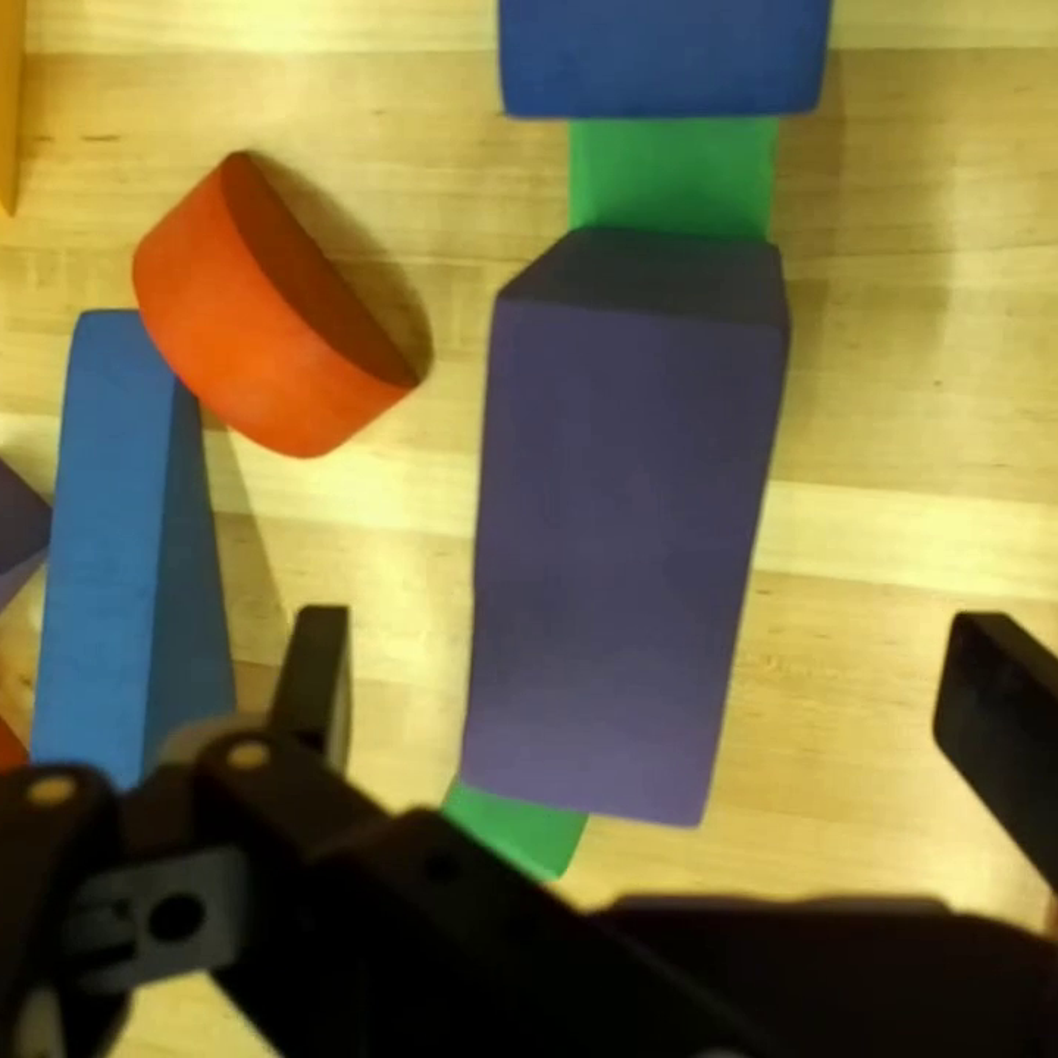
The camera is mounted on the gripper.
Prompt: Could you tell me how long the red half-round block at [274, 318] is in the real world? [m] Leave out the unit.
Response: 0.075

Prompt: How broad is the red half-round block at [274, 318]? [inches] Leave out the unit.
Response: 2.0

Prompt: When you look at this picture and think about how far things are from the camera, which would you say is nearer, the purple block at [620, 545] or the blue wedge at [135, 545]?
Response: purple block

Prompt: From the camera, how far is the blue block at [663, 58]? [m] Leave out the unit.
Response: 0.119

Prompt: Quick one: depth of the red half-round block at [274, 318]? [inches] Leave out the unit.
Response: 10.3

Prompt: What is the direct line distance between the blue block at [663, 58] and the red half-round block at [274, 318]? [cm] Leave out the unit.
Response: 15.9

